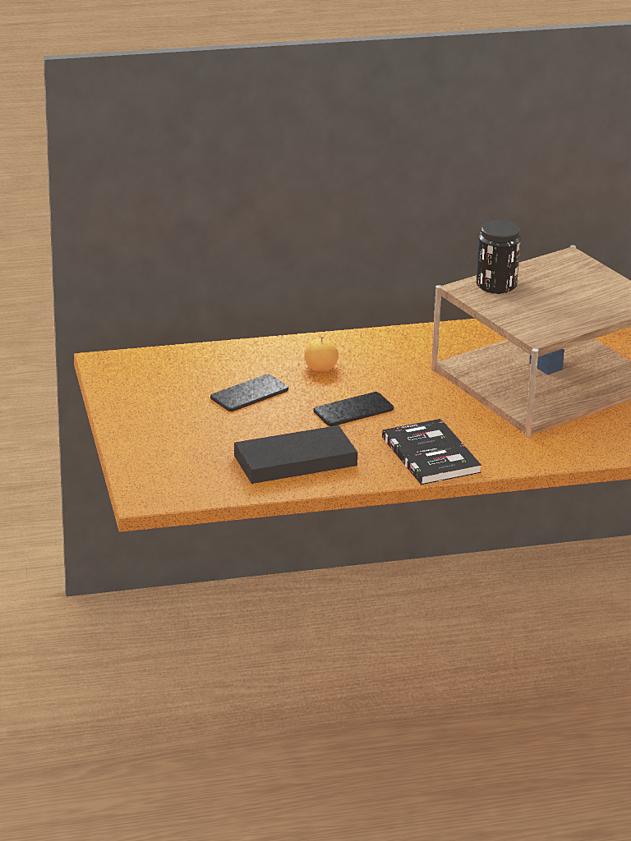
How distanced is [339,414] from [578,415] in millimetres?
455

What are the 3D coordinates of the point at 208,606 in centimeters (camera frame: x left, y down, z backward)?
(24.0, 41.6, -499.2)

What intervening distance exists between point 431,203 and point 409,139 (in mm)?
160

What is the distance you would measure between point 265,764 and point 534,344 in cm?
105.6

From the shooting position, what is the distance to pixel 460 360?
4.415m

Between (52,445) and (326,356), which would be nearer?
(326,356)

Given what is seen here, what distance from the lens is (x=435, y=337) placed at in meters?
4.368

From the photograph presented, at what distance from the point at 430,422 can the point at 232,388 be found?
0.398 m

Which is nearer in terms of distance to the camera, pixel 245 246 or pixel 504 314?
pixel 504 314

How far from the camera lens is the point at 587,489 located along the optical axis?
5183 millimetres

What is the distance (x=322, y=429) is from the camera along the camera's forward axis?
414.7cm

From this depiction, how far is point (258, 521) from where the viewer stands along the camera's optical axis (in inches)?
197.81

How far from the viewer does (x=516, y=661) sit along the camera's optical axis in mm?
4844

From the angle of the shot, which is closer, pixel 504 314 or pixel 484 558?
pixel 504 314

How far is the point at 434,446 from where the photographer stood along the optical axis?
4.130 metres

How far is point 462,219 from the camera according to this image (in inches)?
186.84

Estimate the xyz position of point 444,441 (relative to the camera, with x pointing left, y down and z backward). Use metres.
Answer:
(-0.240, 0.039, -4.146)
